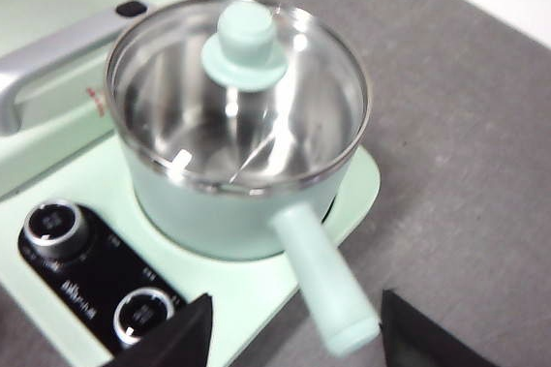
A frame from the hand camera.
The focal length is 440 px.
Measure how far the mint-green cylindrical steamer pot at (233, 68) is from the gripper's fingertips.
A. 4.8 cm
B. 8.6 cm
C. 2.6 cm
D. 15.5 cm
D
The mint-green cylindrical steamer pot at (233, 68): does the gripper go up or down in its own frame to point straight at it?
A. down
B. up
B
